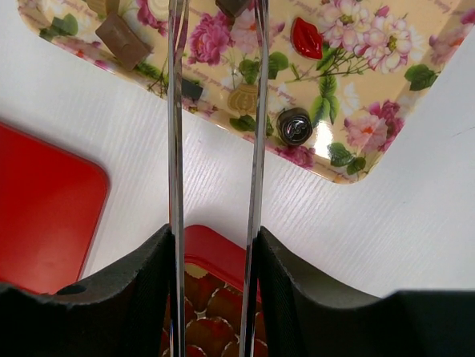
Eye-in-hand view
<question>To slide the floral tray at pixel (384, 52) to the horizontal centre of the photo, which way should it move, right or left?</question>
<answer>left</answer>
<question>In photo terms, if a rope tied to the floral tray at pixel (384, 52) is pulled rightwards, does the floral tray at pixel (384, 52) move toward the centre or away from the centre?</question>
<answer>away from the centre</answer>
